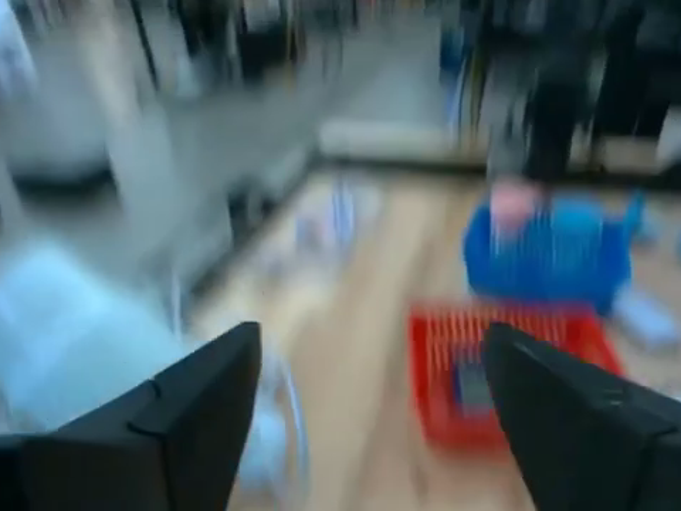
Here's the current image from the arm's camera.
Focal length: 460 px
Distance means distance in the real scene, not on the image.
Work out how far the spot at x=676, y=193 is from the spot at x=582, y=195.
4.5in
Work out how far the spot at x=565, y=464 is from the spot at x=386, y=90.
155.5in
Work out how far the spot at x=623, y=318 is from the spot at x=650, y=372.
2.3in
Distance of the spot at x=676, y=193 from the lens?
24.1in
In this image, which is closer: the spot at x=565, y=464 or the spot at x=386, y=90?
the spot at x=565, y=464
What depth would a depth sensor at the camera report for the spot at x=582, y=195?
25.1in
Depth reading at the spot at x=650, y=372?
15.3in
